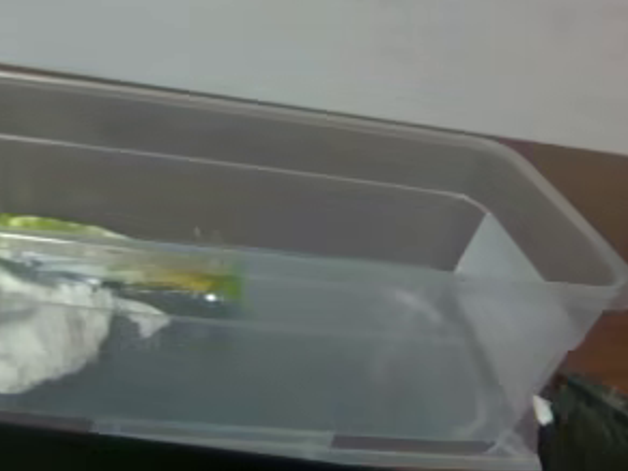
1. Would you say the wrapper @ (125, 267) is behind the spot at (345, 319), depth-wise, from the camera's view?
No.
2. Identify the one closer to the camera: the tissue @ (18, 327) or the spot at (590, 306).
The tissue @ (18, 327).
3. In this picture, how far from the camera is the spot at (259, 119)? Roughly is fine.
36 cm.
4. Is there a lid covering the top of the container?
No, it is uncovered.
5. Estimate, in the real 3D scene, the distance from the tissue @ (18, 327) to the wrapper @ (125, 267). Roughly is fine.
5 cm.
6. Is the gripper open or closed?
This cannot be determined, as the gripper's jaws are not clearly visible.
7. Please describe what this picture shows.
The picture shows a clear plastic container holding a crumpled white item and a shiny green and yellow item, set on a brown surface in front of a pale background.
